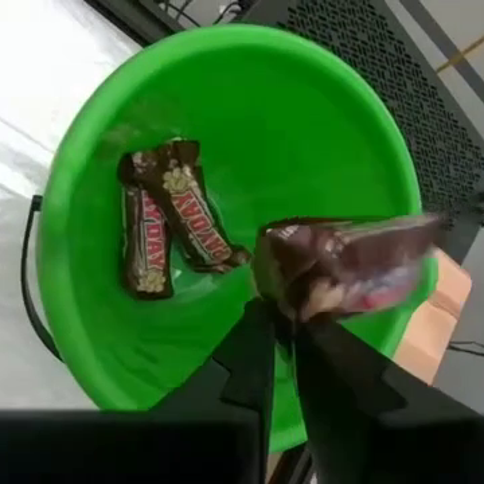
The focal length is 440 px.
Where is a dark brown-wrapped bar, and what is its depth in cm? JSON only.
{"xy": [335, 266], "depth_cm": 9.8}
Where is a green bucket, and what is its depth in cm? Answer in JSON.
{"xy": [239, 88], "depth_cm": 19.5}
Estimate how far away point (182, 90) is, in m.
0.183
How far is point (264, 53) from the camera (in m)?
0.172
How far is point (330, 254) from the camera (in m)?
0.097
